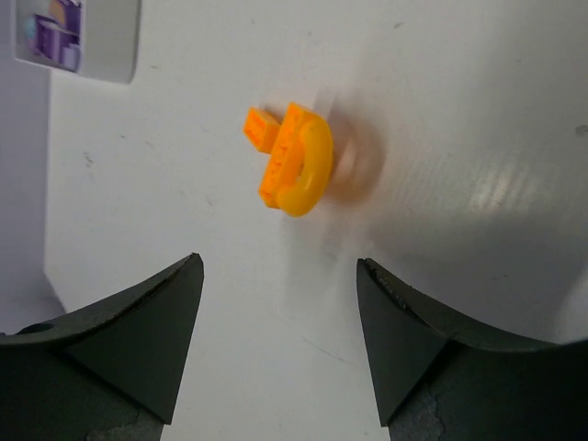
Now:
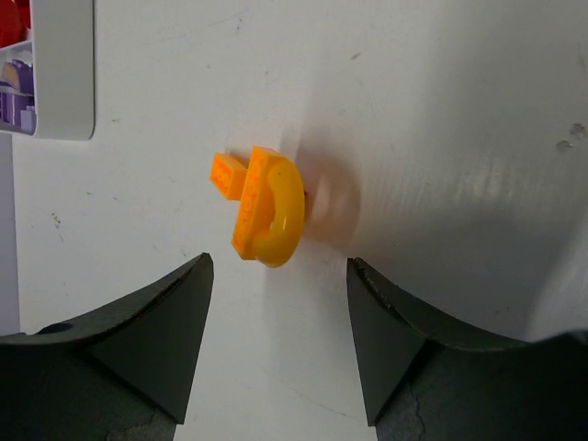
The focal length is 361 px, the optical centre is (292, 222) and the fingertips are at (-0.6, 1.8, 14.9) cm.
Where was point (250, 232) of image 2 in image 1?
[277, 183]
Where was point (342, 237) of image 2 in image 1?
[361, 198]
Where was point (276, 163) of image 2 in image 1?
[310, 119]
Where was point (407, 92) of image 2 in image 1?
[443, 66]
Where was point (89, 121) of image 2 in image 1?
[129, 65]
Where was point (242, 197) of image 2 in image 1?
[273, 150]
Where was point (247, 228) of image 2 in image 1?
[275, 179]
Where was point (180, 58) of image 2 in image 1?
[226, 10]
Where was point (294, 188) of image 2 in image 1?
[324, 145]
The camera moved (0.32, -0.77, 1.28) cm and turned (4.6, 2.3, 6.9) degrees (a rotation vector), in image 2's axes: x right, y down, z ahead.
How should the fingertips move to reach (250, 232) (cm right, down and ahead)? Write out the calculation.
Same point in image 1: (277, 183)
Lens distortion: small
With the camera's turn undone = (277, 183) rotated by (-4.6, -2.3, -6.9) degrees = (260, 215)
Disparity in y = 215 - 232 = -17 px
Pixels from centre = 215 - 222 = -7 px
Depth = (focal length * move down - pixels from centre * move ahead) / disparity = (361 * (-0.77) - (-7) * 1.28) / (-17) = (-277.97 - (-8.96)) / (-17) = -269.01 / (-17) = 15.8 cm
Right of the camera = (x - centre x) * depth / focal length = (250 - 292) * 15.8 / 361 = -1.8 cm
Down from the camera = (y - centre y) * depth / focal length = (232 - 222) * 15.8 / 361 = 0.4 cm
From the fingertips = (right, down, depth) - fingertips = (-1.8, 0.4, 15.8) - (-0.6, 1.8, 14.9) = (-1.2, -1.4, 0.9) cm
Between the fingers? no
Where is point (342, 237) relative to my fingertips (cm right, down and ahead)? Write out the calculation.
Same point in image 1: (361, 198)
Lens distortion: small
With the camera's turn undone = (361, 198) rotated by (-4.6, -2.3, -6.9) degrees = (344, 220)
Disparity in y = 220 - 237 = -17 px
Pixels from centre = 220 - 222 = -2 px
Depth = (focal length * move down - pixels from centre * move ahead) / disparity = (361 * (-0.77) - (-2) * 1.28) / (-17) = (-277.97 - (-2.56)) / (-17) = -275.41 / (-17) = 16.2 cm
Right of the camera = (x - centre x) * depth / focal length = (342 - 292) * 16.2 / 361 = 2.2 cm
Down from the camera = (y - centre y) * depth / focal length = (237 - 222) * 16.2 / 361 = 0.7 cm
From the fingertips = (right, down, depth) - fingertips = (2.2, 0.7, 16.2) - (-0.6, 1.8, 14.9) = (2.8, -1.1, 1.3) cm
Between the fingers? no
